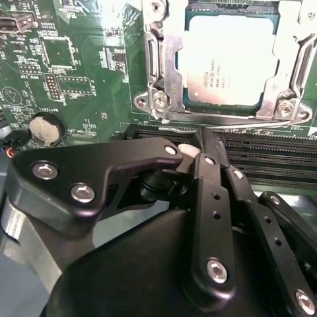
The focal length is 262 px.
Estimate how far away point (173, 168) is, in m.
0.109
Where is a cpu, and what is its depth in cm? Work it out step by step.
Position in the image: (226, 63)
Edge pixels: (186, 58), (276, 62)
Apparent size = √((276 − 186)² + (62 − 58)²) = 90 px
True size ≈ 4.5 cm
Distance = focal length × true size ÷ apparent size = 262 × 4.5 ÷ 90 = 13.1 cm
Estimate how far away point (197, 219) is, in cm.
7.8
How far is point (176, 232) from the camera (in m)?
0.078
